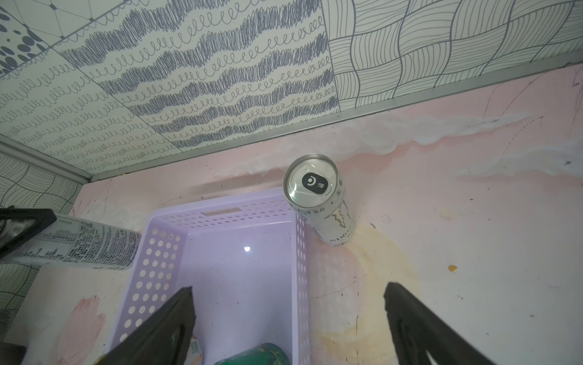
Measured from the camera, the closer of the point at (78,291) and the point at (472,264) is the point at (472,264).
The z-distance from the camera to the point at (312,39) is 30.4cm.
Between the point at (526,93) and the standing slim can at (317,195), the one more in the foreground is the standing slim can at (317,195).
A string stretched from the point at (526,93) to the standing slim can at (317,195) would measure 36.3cm.
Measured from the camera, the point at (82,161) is 58.5cm away.
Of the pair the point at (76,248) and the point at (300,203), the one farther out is the point at (76,248).
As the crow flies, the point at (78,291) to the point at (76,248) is 29.0cm.
